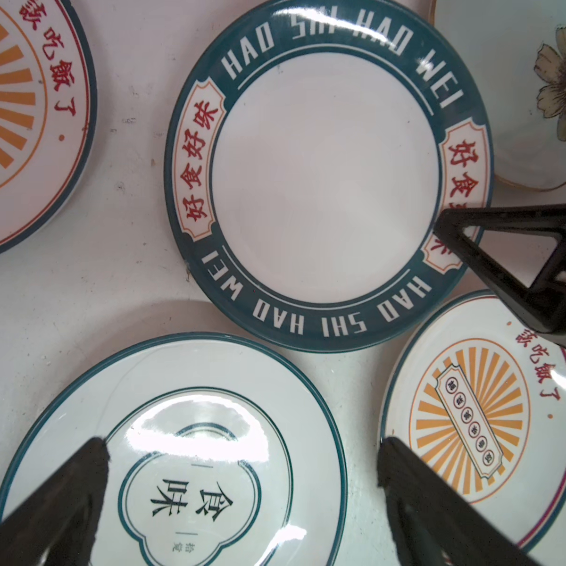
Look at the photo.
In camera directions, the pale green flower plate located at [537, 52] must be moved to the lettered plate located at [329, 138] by 20 cm to the left, 10 cm down and 7 cm back.
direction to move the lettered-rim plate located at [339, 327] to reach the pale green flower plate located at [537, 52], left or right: right
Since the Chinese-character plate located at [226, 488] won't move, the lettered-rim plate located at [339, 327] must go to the left in the image to meet it.
